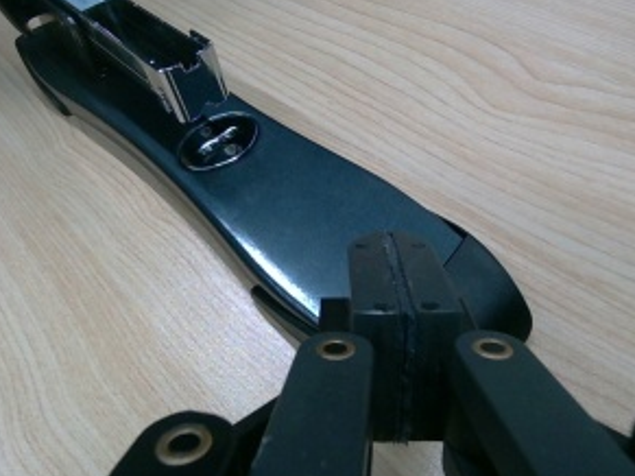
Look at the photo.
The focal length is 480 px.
Of the point at <308, 271> and the point at <625, 149>, the more distant from the viewpoint is the point at <625, 149>.
The actual distance between the point at <256, 267> and the point at <317, 252> is close to 0.9 in.
As far as I can tell, the point at <1, 134> is 8.1 in from the camera.
